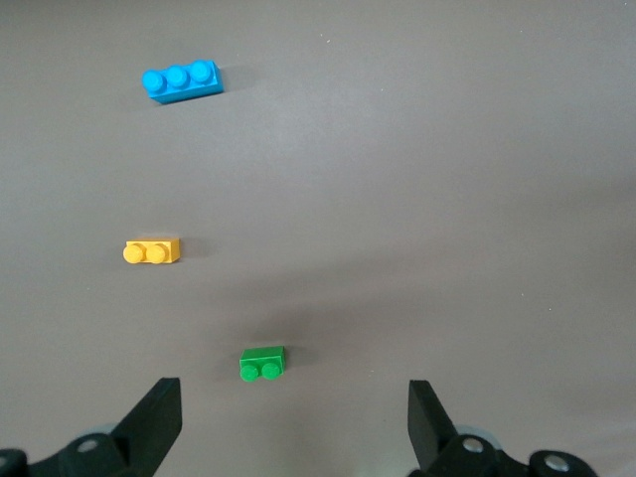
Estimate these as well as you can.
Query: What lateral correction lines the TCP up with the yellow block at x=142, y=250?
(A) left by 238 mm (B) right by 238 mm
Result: A
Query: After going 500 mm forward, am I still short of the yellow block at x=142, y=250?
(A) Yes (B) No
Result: B
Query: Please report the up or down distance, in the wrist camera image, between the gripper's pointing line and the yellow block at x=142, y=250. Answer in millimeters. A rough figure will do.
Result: Up by 19 mm
